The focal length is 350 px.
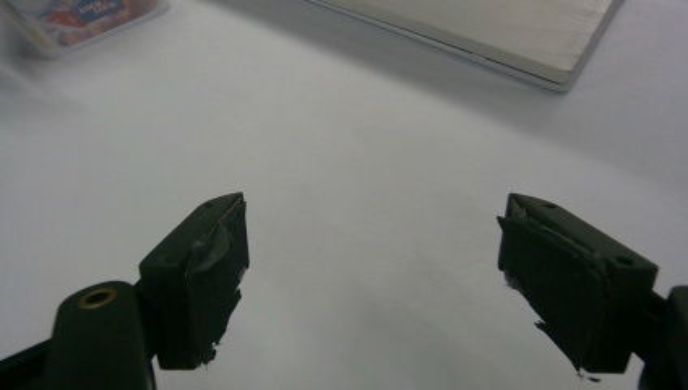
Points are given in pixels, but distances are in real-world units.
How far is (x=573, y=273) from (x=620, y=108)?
7.76 inches

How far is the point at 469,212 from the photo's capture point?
0.18 meters

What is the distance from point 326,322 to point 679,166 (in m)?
0.20

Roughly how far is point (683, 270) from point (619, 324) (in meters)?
0.14

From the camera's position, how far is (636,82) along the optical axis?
0.22 metres

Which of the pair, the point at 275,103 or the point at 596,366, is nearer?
the point at 596,366

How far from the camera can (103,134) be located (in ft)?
0.78

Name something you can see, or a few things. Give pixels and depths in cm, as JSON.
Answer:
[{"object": "container", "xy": [73, 17], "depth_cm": 27.9}]

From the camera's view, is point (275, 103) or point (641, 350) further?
point (275, 103)

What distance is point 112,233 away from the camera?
194mm

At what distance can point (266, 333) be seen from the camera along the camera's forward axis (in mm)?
160

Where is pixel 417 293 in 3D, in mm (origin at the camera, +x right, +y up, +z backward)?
(35, -46, -164)

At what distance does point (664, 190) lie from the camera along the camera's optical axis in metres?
0.18

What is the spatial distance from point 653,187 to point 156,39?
360 millimetres

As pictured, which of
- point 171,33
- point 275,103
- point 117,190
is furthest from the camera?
point 171,33

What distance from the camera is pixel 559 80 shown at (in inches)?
8.54

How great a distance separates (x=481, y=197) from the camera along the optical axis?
0.614ft

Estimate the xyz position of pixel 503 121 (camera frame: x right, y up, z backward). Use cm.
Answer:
(9.7, 4.5, -21.3)
